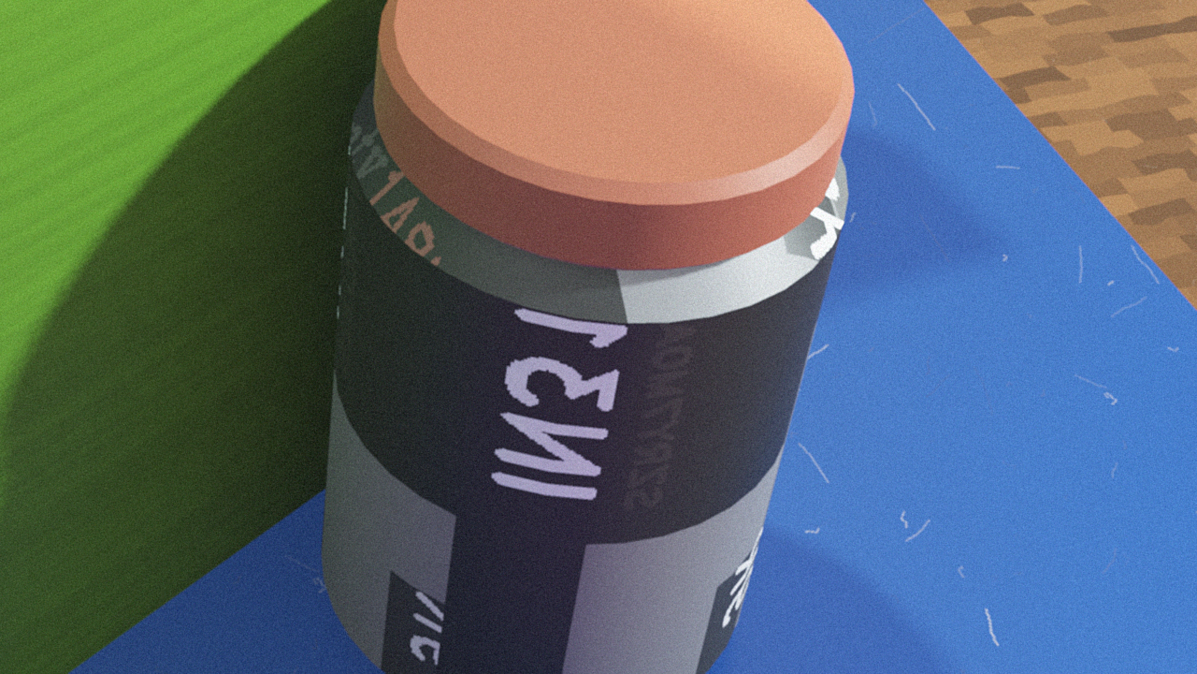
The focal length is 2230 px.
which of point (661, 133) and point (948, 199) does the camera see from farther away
point (948, 199)
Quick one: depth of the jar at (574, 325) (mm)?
297 mm
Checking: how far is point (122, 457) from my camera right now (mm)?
339 mm
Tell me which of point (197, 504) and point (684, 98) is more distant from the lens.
point (197, 504)
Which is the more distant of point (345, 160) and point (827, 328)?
point (827, 328)
